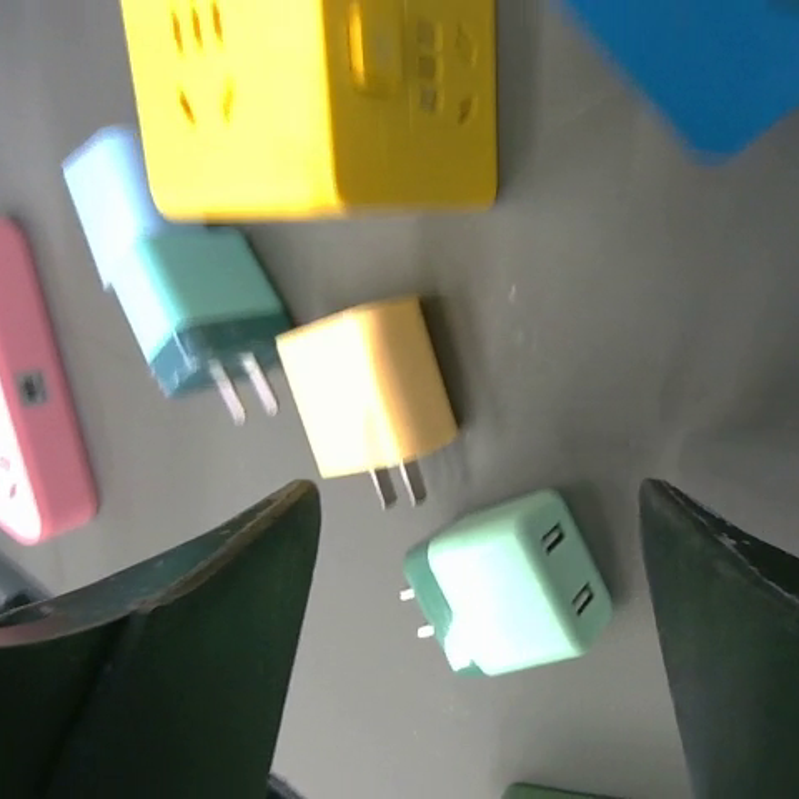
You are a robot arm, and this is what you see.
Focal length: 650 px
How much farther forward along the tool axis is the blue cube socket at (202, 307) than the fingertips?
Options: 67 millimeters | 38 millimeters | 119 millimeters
67 millimeters
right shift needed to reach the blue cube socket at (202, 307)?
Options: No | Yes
No
